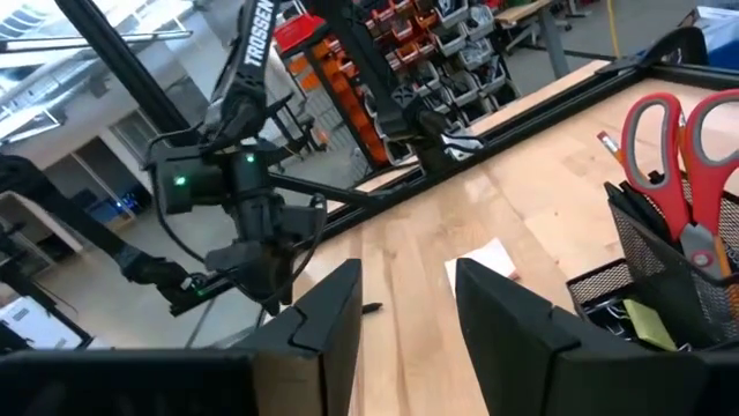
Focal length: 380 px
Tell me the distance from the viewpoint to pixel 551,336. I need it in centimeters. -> ~6.2cm
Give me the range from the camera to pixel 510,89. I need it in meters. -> ~2.166m
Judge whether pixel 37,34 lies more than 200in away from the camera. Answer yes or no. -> No
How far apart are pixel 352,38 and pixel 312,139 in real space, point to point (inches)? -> ~167.2in
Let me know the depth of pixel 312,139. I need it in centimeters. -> ~469.9cm
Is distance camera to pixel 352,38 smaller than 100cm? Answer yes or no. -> Yes
